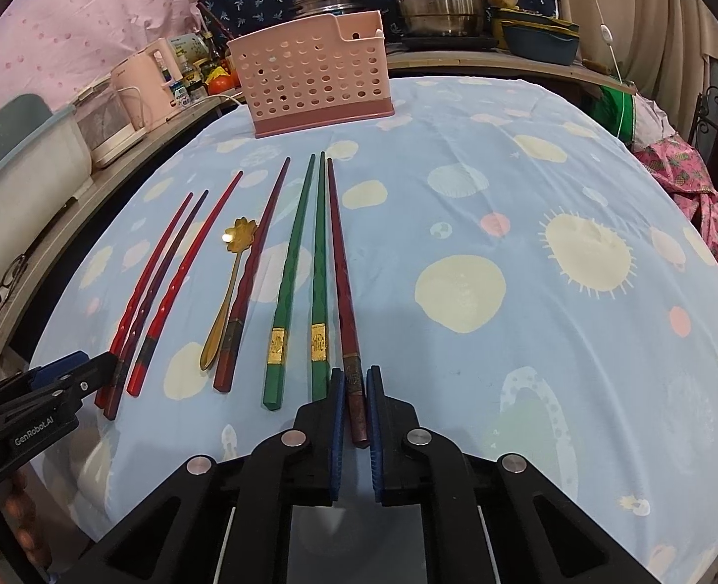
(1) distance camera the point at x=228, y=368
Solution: about 13.8cm
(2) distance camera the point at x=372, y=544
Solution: about 8.2cm
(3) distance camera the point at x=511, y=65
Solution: about 49.5cm
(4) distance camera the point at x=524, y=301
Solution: about 13.7cm
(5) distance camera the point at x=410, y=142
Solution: about 26.1cm
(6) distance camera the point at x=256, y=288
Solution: about 17.5cm
